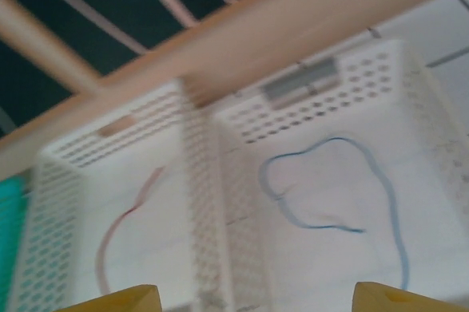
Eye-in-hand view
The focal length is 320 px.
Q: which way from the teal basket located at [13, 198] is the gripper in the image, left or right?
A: right
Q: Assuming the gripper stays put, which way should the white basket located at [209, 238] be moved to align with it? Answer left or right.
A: right
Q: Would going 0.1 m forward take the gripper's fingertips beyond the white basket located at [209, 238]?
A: no
